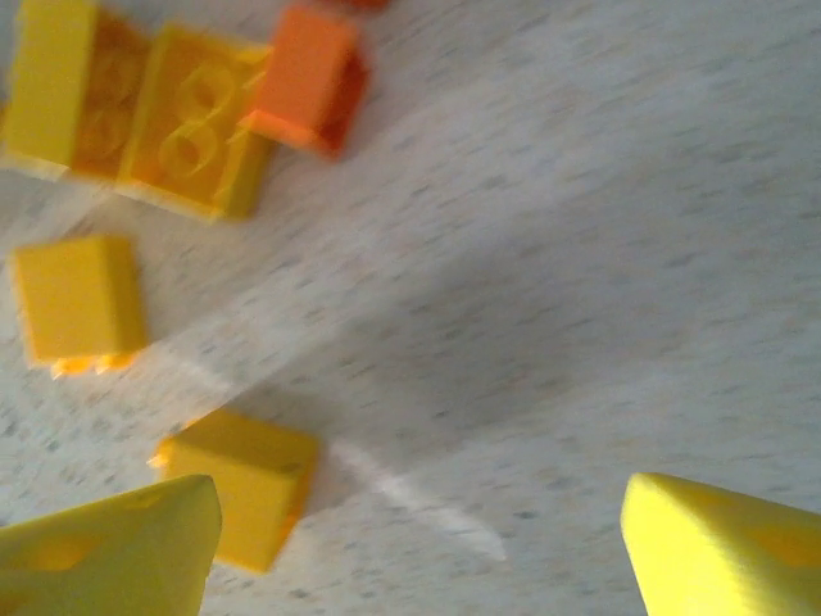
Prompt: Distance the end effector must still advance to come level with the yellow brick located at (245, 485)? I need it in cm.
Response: Along the tool axis, the yellow brick located at (245, 485) sits beyond the tool tip by 3.9 centimetres.

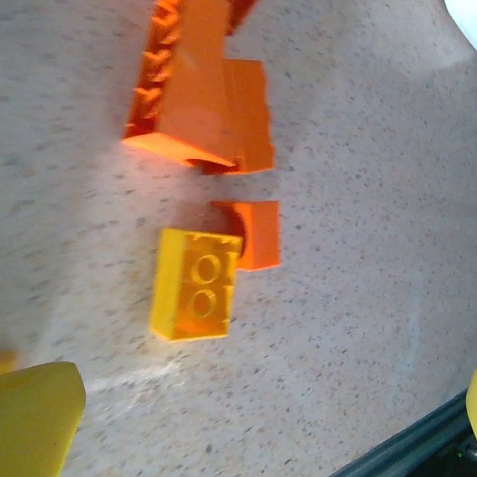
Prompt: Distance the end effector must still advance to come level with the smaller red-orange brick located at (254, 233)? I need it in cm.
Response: Along the tool axis, the smaller red-orange brick located at (254, 233) sits beyond the tool tip by 9.5 centimetres.

